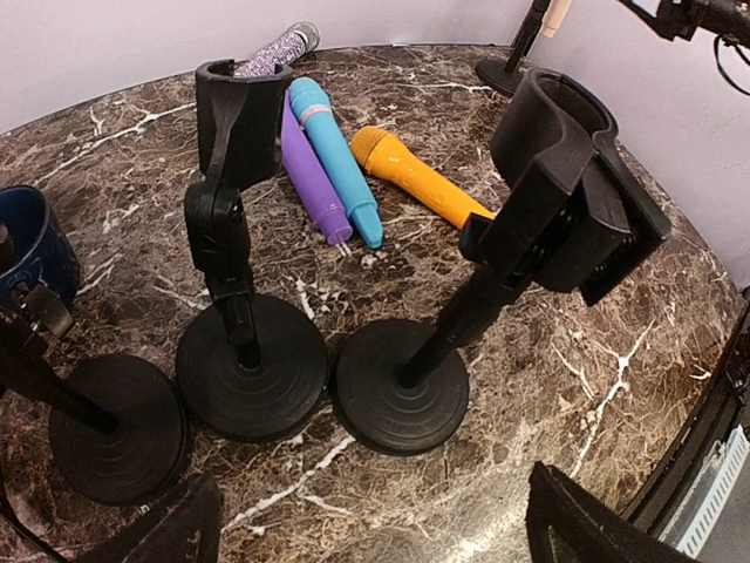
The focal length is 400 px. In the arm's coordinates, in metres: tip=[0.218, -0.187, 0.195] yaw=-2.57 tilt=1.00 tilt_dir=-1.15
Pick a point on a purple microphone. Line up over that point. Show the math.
Purple microphone: pixel (319, 196)
Going straight down, the gripper lands at: (312, 505)
Error right in the picture ≈ -0.009 m
Error up in the picture ≈ 0.250 m
Picture right, in the arm's axes = (cos(yaw), sin(yaw)) = (cos(-2.57), sin(-2.57)) = (-0.841, -0.541)
Picture up, in the arm's axes = (-sin(yaw), cos(yaw)) = (0.541, -0.841)
Move = error right × picture right + error up × picture up = -0.009 × (-0.841, -0.541) + 0.250 × (0.541, -0.841) = (0.143, -0.205) m
New position = tip + move = (0.218, -0.187) + (0.143, -0.205) = (0.361, -0.392) m
Distance to move = √(0.143² + (-0.205)²) = 0.250 m
Lined up already (within 0.02 m)? 0.250 ≥ 0.02, so no
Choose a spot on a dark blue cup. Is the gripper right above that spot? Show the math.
Dark blue cup: pixel (45, 260)
Going straight down, the gripper lands at: (312, 505)
Error right in the picture ≈ -0.211 m
Error up in the picture ≈ 0.133 m
Picture right, in the arm's axes = (cos(yaw), sin(yaw)) = (cos(-2.57), sin(-2.57)) = (-0.841, -0.541)
Picture up, in the arm's axes = (-sin(yaw), cos(yaw)) = (0.541, -0.841)
Move = error right × picture right + error up × picture up = -0.211 × (-0.841, -0.541) + 0.133 × (0.541, -0.841) = (0.249, 0.002) m
New position = tip + move = (0.218, -0.187) + (0.249, 0.002) = (0.467, -0.185) m
Distance to move = √(0.249² + 0.002²) = 0.249 m
Lined up (within 0.02 m)? 0.249 ≥ 0.02, so no
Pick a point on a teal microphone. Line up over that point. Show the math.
Teal microphone: pixel (311, 104)
Going straight down, the gripper lands at: (312, 505)
Error right in the picture ≈ -0.028 m
Error up in the picture ≈ 0.377 m
Picture right, in the arm's axes = (cos(yaw), sin(yaw)) = (cos(-2.57), sin(-2.57)) = (-0.841, -0.541)
Picture up, in the arm's axes = (-sin(yaw), cos(yaw)) = (0.541, -0.841)
Move = error right × picture right + error up × picture up = -0.028 × (-0.841, -0.541) + 0.377 × (0.541, -0.841) = (0.228, -0.302) m
New position = tip + move = (0.218, -0.187) + (0.228, -0.302) = (0.446, -0.489) m
Distance to move = √(0.228² + (-0.302)²) = 0.378 m
Lined up already (within 0.02 m)? 0.378 ≥ 0.02, so no
